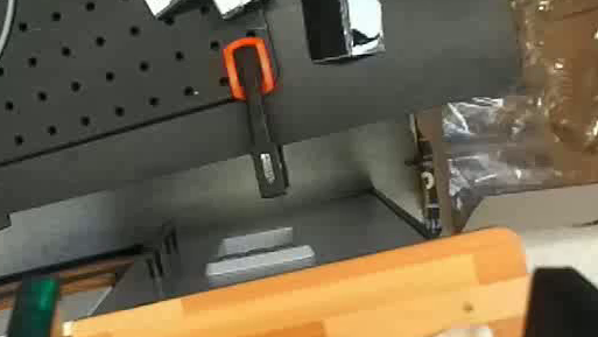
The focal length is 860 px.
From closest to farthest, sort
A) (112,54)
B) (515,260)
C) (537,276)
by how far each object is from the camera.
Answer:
(537,276) < (112,54) < (515,260)

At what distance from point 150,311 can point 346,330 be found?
17.5 centimetres

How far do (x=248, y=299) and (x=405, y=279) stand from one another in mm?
135

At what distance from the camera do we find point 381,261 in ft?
2.45

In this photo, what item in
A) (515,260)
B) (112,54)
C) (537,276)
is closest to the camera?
(537,276)

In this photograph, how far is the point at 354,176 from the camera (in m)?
1.26

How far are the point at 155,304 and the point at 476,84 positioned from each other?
0.34 meters

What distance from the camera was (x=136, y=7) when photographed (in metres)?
0.58

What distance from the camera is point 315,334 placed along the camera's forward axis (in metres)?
0.76

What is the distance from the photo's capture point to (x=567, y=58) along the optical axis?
1263mm

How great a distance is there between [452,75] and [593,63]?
737 mm

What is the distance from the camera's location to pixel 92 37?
58.3 cm

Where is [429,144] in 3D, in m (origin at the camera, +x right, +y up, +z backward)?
(0.132, 0.025, -0.930)

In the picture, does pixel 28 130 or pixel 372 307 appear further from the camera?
pixel 372 307

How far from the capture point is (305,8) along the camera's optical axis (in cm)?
58.5

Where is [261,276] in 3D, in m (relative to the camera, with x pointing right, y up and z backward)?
(-0.035, -0.100, -0.789)

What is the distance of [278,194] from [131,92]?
0.415ft

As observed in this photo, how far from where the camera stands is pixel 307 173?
1262mm

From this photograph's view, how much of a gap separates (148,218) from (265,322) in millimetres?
605

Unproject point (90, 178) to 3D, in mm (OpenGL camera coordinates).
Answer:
(-151, -7, -606)

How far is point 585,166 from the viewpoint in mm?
1275
